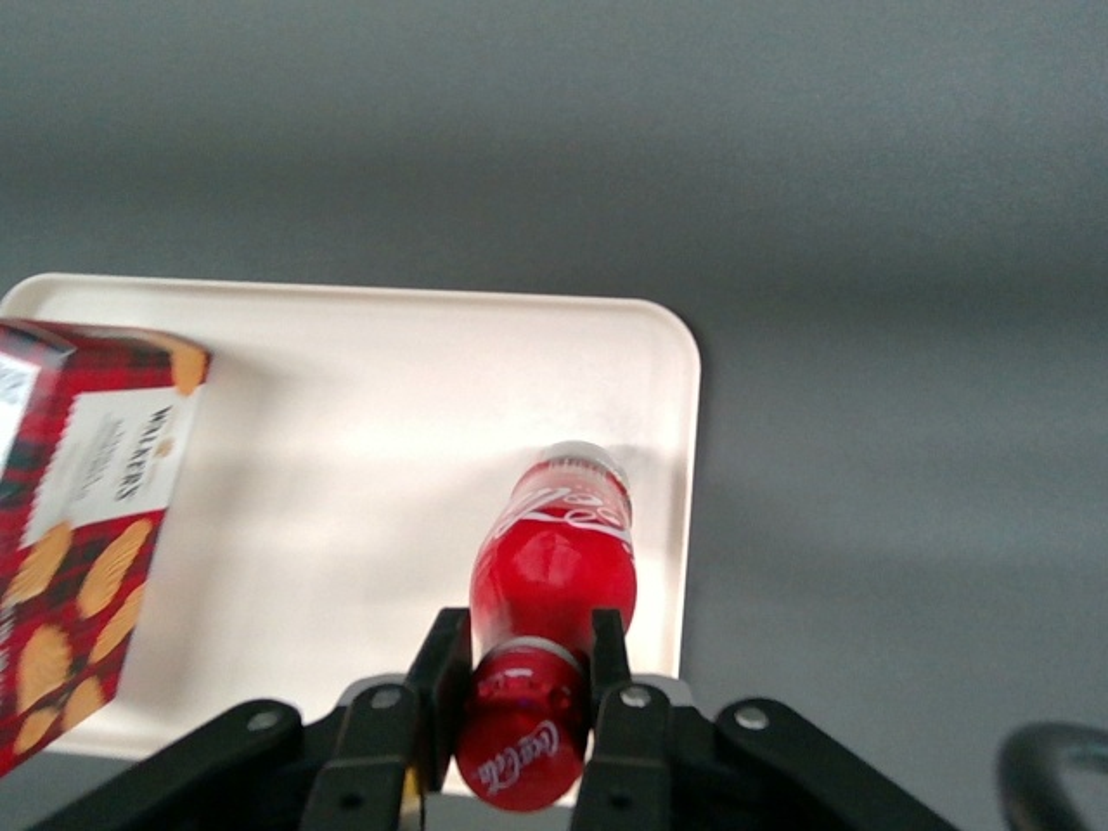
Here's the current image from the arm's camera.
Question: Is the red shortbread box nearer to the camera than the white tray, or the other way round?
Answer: The red shortbread box.

